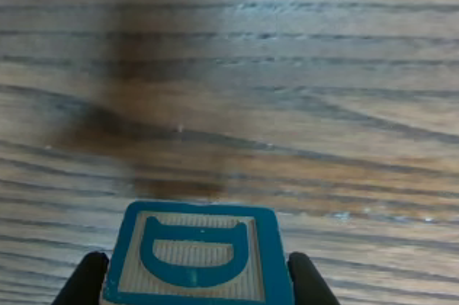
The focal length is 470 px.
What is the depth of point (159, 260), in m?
0.082
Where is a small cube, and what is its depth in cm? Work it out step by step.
Pixel: (196, 295)
Edges: (103, 288), (291, 288)
Span in pixels = 291 − 103 = 188 px
Real span ≈ 3.0 cm
Depth = focal length × real span / span in pixels = 470 × 3.0 / 188 = 7.5 cm
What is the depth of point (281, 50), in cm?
12.1
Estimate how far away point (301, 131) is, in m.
0.125
